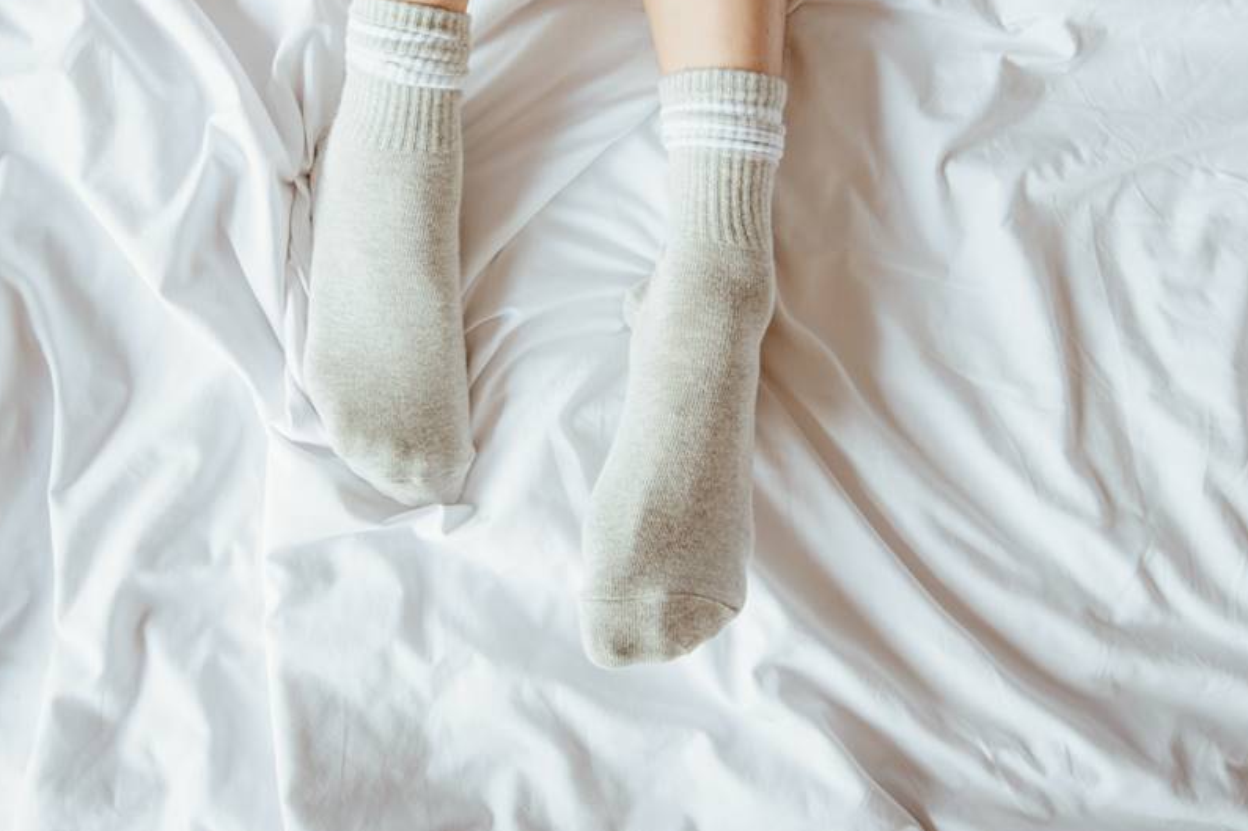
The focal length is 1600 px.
Side to side, the width of the ribbed sock cuff near (x=722, y=151) is about 6.7 centimeters.
Out of the ribbed sock cuff near (x=722, y=151) and the white sock cuff near (x=723, y=112), the one that is bigger in person is the ribbed sock cuff.
